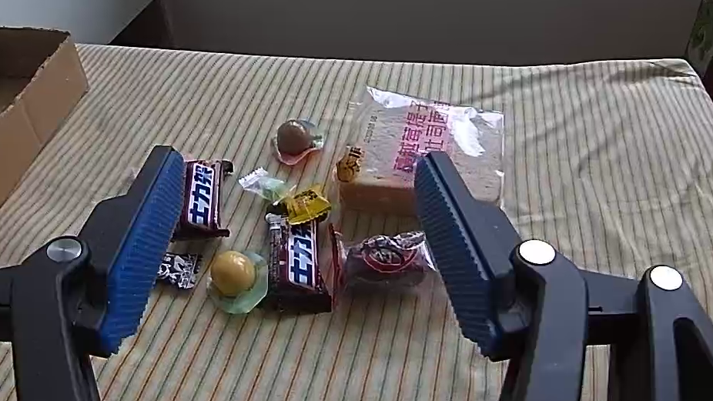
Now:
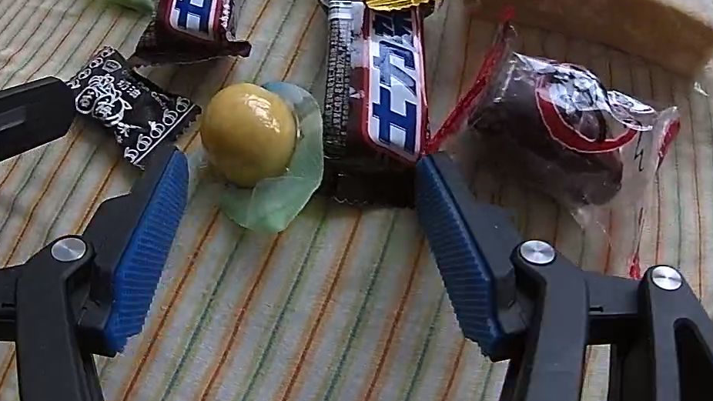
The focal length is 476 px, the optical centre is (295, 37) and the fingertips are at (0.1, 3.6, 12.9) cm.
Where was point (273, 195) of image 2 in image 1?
[245, 298]
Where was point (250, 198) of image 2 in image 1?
[233, 301]
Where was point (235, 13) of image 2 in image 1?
[220, 214]
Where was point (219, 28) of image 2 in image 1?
[213, 223]
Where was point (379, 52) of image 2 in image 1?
[294, 243]
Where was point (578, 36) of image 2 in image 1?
[405, 215]
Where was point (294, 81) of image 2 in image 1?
[252, 250]
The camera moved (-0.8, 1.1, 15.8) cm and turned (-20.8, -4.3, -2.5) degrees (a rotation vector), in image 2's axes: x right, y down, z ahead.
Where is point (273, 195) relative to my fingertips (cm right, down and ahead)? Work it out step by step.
Same point in image 1: (245, 298)
Lens distortion: too large to triangulate
Depth ~ 11.9 cm
Right of the camera ~ -0.6 cm
Down from the camera ~ 4.1 cm
From the fingertips = (right, down, depth) - fingertips = (-0.6, 4.1, 11.9) - (0.1, 3.6, 12.9) = (-0.7, 0.5, -1.0) cm
Would the fingertips close on that exact spot? yes
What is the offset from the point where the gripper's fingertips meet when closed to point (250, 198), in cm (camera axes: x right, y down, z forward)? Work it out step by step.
Same point in image 1: (233, 301)
Lens distortion: too large to triangulate
Depth ~ 12.1 cm
Right of the camera ~ -1.2 cm
Down from the camera ~ 4.3 cm
From the fingertips = (right, down, depth) - fingertips = (-1.2, 4.3, 12.1) - (0.1, 3.6, 12.9) = (-1.3, 0.7, -0.8) cm
Would the fingertips close on that exact spot? yes
